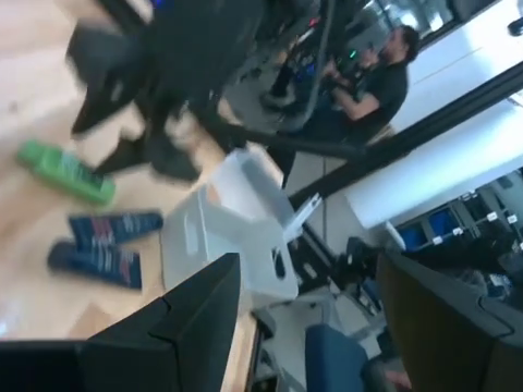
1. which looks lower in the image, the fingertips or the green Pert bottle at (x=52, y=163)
The fingertips
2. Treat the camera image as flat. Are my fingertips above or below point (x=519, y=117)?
Below
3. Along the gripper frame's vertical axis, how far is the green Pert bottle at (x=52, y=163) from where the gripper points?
Down 3.3 centimetres
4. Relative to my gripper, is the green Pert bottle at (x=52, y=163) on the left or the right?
left
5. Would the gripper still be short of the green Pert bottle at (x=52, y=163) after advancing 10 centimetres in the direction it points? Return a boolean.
True
